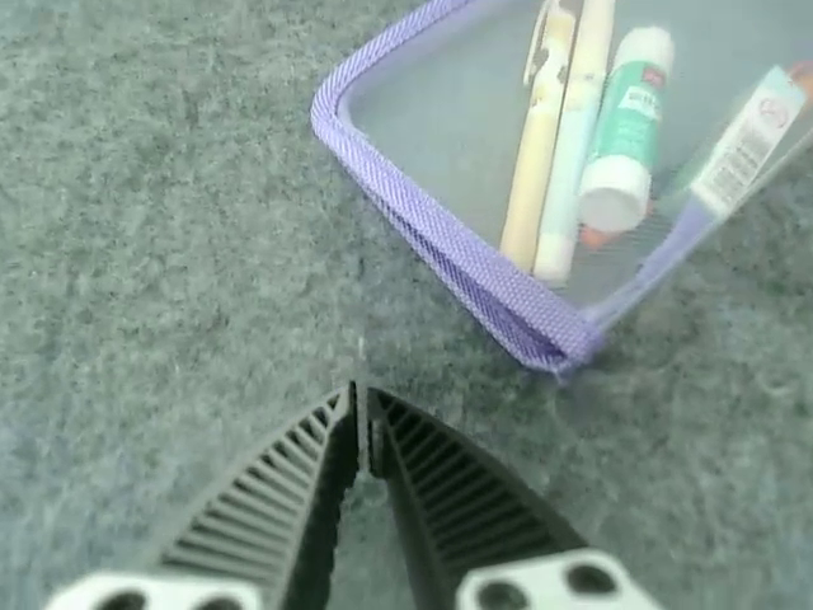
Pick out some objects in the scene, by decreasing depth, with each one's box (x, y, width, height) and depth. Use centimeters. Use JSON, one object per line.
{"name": "clear purple-trimmed pouch", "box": [311, 0, 502, 376], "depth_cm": 21.8}
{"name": "yellow pen", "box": [501, 0, 77, 272], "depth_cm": 20.7}
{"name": "light blue pen", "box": [534, 0, 81, 286], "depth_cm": 17.7}
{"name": "green white glue stick", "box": [579, 27, 96, 206], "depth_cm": 16.3}

